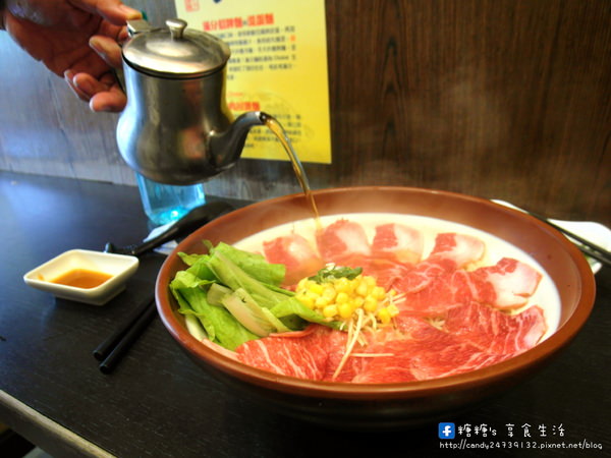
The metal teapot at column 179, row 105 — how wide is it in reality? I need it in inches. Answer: 4.9 in
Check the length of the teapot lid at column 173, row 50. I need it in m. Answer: 0.077 m
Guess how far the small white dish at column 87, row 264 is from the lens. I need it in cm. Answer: 43.7 cm
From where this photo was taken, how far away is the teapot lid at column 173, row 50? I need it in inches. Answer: 14.7 in
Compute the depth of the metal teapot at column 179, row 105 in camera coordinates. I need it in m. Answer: 0.390 m
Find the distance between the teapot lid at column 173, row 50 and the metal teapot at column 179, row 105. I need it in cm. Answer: 4.0 cm
